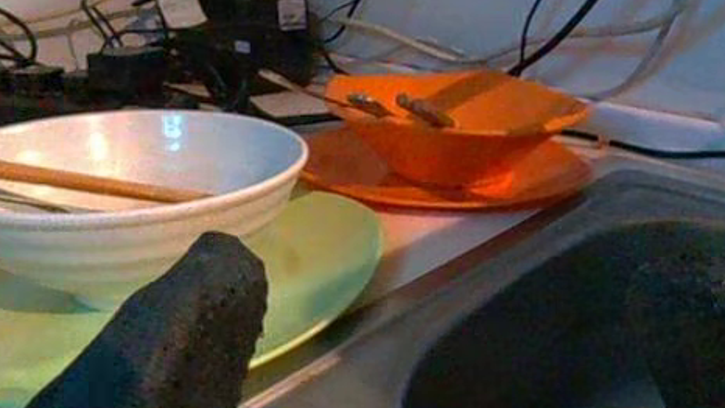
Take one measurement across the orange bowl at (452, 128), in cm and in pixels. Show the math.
True size ≈ 13.7 cm
Edges: (355, 132), (569, 124)
Apparent size = √((569 - 355)² + (132 - 124)²) = 214 px
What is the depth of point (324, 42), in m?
0.74
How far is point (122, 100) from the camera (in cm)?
54.7
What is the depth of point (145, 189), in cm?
29.2
